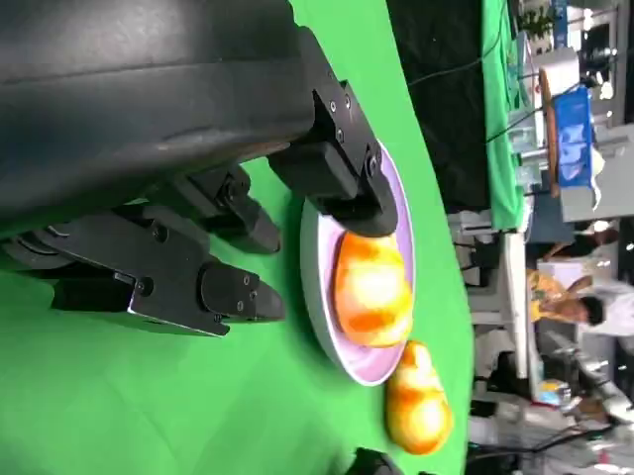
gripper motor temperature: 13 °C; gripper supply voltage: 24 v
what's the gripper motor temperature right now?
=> 13 °c
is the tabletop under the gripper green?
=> yes, bright green
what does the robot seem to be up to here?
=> moving bread-like items to or from a dish
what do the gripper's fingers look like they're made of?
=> black metal or hard plastic
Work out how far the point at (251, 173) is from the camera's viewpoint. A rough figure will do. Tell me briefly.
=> 9 in from the camera.
